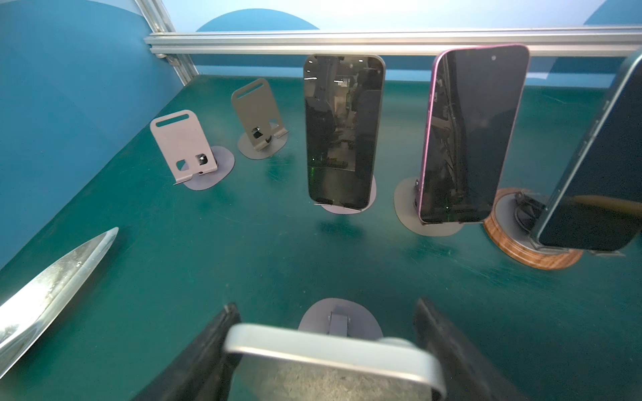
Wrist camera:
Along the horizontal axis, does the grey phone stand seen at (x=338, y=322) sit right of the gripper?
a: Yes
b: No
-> a
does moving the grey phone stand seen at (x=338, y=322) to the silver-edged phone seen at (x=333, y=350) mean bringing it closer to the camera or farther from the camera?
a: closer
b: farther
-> a
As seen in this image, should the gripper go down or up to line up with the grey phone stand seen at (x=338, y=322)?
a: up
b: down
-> b
